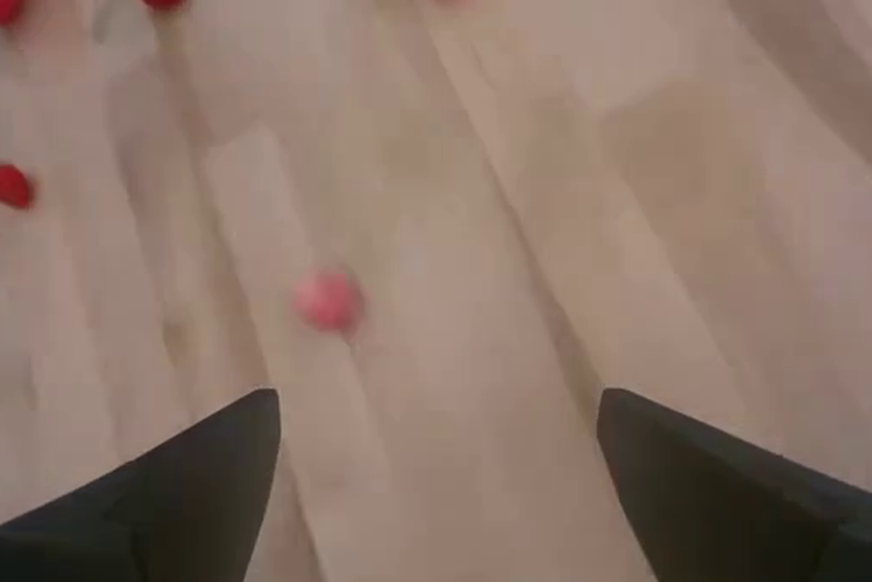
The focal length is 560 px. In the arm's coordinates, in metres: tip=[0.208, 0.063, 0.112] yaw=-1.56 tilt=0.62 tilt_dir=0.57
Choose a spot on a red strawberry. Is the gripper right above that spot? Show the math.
Red strawberry: pixel (2, 180)
Spot straight below the gripper: (532, 401)
Error right in the picture ≈ -0.290 m
Error up in the picture ≈ 0.124 m
Picture right, in the arm's axes = (cos(yaw), sin(yaw)) = (cos(-1.56), sin(-1.56)) = (0.011, -1.000)
Picture up, in the arm's axes = (-sin(yaw), cos(yaw)) = (1.000, 0.011)
Move = error right * picture right + error up * picture up = -0.290 * (0.011, -1.000) + 0.124 * (1.000, 0.011) = (0.121, 0.291) m
Target = tip + move = (0.208, 0.063) + (0.121, 0.291) = (0.329, 0.354) m
Distance to move = sqrt(0.121^2 + 0.291^2) = 0.315 m
Lined up (within 0.02 m)? 0.315 >= 0.02, so no
